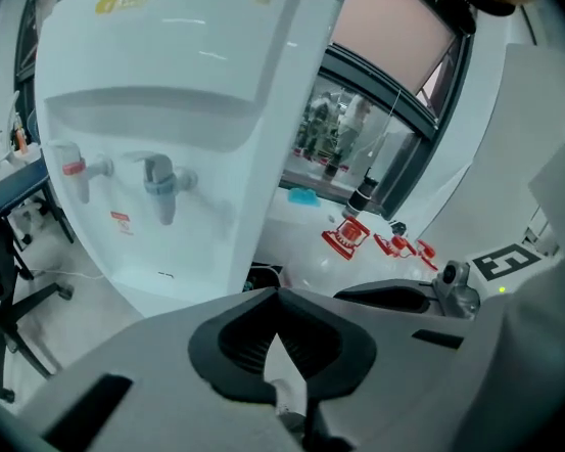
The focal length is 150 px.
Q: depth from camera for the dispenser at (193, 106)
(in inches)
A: The dispenser at (193, 106) sits about 3.0 in away.
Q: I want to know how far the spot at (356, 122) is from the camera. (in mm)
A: Its depth is about 707 mm.
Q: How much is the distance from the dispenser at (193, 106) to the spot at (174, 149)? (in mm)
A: approx 51 mm
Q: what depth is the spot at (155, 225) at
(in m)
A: I'd estimate 0.170 m.
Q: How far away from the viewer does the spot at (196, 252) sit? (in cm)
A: It's roughly 20.9 cm from the lens.
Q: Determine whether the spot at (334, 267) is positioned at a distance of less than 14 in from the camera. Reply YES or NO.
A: NO
